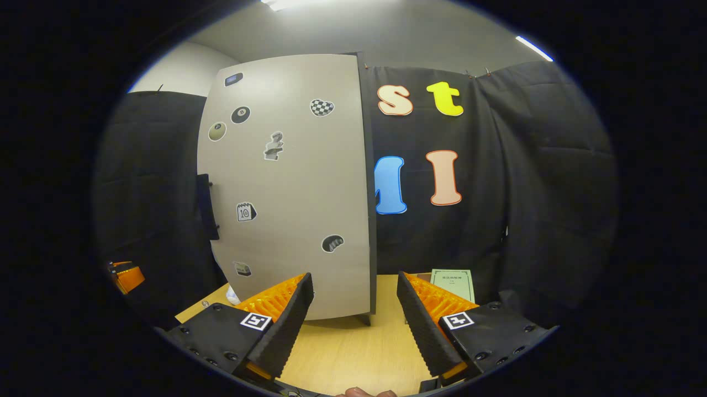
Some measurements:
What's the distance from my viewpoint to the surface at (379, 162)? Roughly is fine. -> 75 centimetres
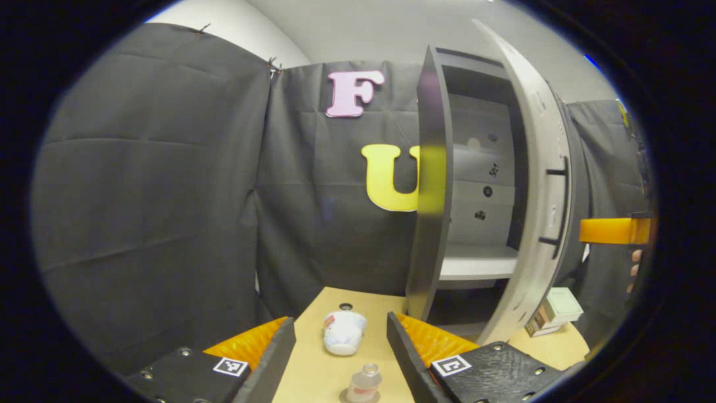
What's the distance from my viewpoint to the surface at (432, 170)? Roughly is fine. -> 54 centimetres
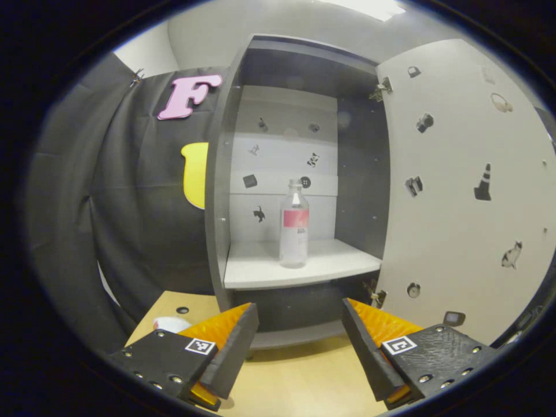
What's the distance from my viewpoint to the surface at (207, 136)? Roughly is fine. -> 71 centimetres
